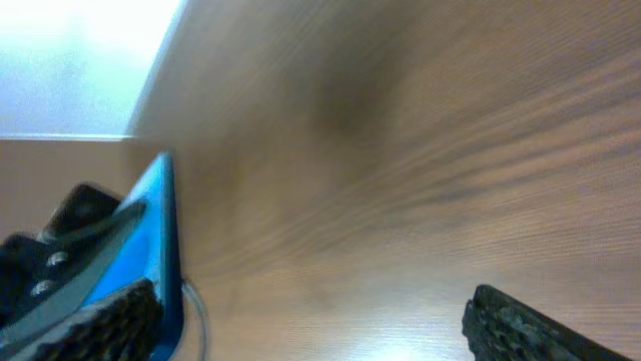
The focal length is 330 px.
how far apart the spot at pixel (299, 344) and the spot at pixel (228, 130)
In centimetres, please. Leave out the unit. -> 27.0
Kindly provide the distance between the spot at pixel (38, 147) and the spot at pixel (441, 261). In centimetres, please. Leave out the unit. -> 91.1
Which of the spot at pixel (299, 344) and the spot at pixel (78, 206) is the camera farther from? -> spot at pixel (299, 344)
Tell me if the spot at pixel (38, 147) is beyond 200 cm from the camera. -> no
